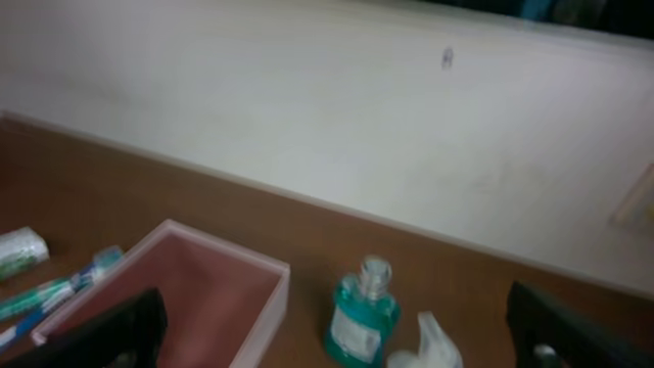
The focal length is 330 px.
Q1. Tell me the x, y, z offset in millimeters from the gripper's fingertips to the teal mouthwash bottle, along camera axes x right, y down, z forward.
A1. (45, 103, 255)

